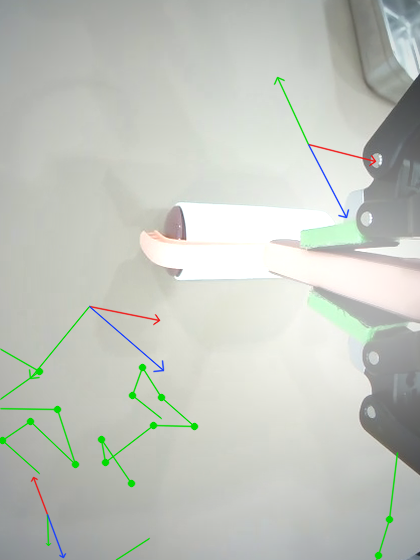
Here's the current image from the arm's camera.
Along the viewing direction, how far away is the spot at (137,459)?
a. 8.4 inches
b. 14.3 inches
a.
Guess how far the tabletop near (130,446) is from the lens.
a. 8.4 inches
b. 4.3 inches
a.
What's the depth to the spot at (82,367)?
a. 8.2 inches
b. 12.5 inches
a.
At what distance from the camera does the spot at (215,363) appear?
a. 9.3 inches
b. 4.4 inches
a.
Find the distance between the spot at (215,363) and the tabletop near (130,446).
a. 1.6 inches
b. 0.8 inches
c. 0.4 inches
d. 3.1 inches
d.
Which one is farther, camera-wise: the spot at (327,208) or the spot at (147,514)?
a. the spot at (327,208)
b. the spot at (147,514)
a.
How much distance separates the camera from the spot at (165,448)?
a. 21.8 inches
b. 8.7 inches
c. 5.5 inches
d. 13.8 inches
b.
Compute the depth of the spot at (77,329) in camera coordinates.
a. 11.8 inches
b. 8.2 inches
b.
